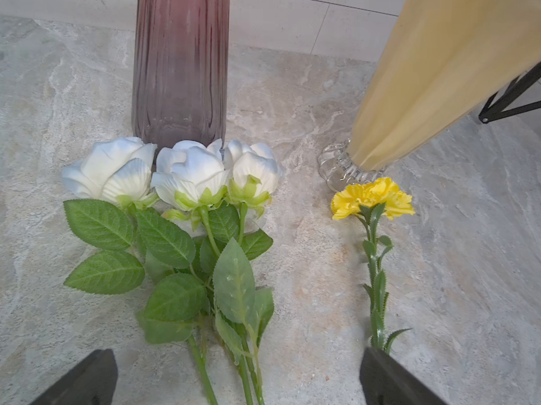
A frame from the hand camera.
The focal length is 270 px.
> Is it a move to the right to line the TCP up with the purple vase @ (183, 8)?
no
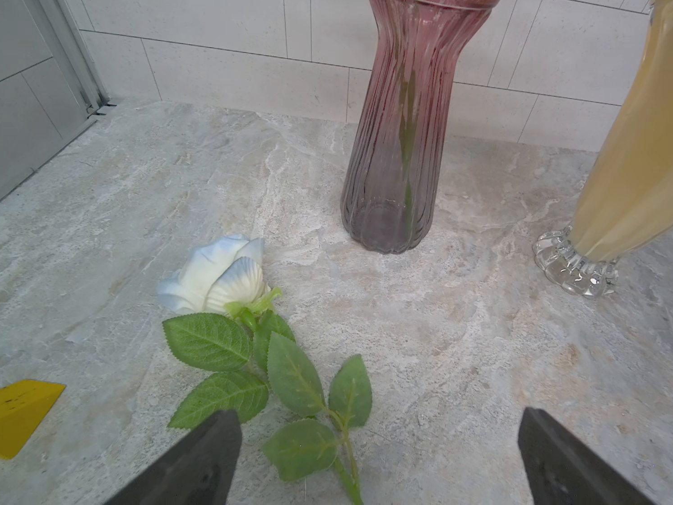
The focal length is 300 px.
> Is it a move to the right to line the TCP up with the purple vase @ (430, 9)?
yes
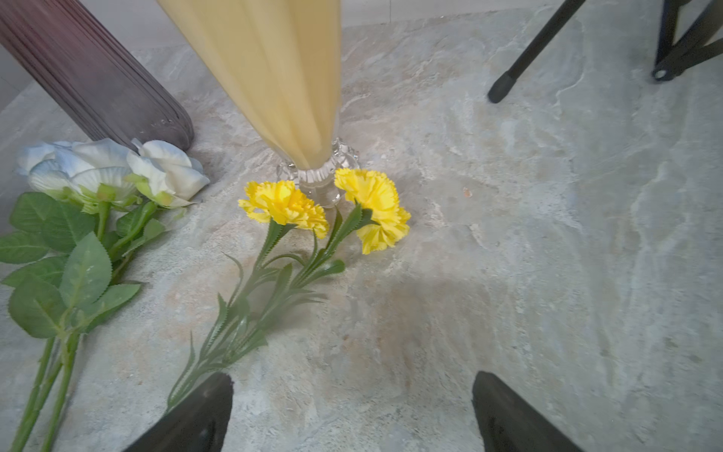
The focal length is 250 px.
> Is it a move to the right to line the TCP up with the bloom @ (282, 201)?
no
